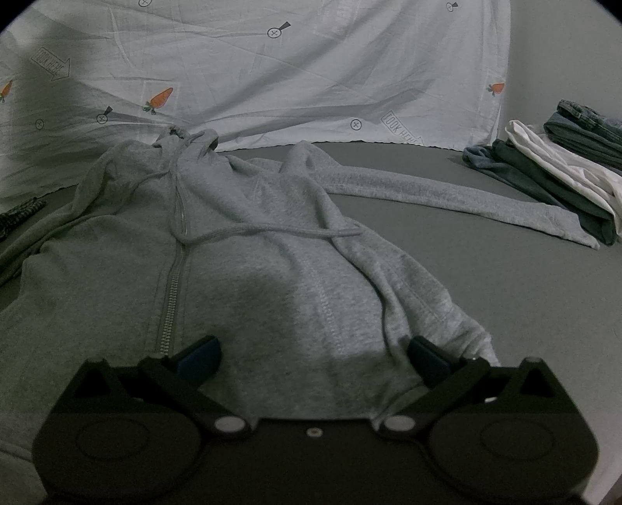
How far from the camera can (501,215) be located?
289 millimetres

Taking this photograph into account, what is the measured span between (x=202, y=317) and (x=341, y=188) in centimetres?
23.1

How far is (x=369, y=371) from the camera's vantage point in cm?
12.8

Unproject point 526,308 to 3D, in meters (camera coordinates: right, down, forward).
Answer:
(0.158, 0.027, 0.178)

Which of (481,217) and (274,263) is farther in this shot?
(481,217)

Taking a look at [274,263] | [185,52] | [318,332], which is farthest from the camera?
[185,52]

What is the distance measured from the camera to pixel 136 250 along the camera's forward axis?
0.705ft

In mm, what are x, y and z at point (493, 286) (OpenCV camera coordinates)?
(138, 11, 198)

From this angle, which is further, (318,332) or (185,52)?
(185,52)

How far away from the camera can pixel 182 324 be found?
15.3 centimetres

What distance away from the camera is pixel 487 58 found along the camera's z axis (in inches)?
18.94

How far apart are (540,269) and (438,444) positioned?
0.257m

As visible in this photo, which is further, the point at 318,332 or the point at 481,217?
the point at 481,217

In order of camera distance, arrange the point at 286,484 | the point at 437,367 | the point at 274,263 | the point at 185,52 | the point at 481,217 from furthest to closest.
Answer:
the point at 185,52, the point at 481,217, the point at 274,263, the point at 437,367, the point at 286,484

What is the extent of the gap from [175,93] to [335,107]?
1.079 feet

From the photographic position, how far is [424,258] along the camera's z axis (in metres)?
0.226

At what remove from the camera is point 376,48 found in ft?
1.518

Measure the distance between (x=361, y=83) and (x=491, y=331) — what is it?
55.8 centimetres

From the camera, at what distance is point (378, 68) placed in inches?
19.46

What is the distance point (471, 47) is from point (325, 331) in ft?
2.480

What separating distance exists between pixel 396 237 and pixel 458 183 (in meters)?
0.236

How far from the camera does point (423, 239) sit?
250 mm

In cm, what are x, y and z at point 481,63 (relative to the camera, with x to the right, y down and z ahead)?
(40.7, -52.0, 49.0)
